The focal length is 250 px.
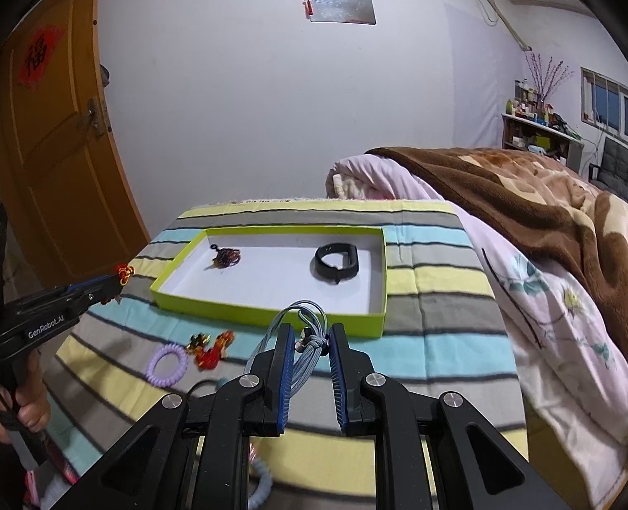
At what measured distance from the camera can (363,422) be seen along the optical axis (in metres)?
0.06

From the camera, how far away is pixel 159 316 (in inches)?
10.96

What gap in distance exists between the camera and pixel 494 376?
167mm

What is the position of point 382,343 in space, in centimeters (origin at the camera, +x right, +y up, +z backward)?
(6.4, -8.3, -22.2)

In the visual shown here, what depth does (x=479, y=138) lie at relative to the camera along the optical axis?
157.8cm

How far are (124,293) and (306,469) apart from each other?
1.194ft

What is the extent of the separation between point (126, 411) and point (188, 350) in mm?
103

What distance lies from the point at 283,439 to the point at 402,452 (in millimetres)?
156

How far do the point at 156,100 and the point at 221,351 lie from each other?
1.34m

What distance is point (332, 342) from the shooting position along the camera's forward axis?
103mm

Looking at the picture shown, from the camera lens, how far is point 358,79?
116.5 cm

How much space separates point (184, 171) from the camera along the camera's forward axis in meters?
1.19

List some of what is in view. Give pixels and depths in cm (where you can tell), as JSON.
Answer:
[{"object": "striped bed cover", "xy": [435, 350], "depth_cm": 20.5}, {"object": "red-and-gold charm", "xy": [214, 351], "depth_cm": 22.3}, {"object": "lilac spiral hair tie", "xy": [166, 364]}, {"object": "grey-blue cord loop necklace", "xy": [307, 334]}]

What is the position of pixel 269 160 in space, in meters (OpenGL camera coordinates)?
(-0.238, 0.518, -1.306)

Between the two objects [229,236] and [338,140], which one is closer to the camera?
[229,236]

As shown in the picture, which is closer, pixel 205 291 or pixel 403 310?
pixel 403 310

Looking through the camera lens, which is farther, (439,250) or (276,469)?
(439,250)

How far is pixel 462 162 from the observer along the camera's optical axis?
2.024ft
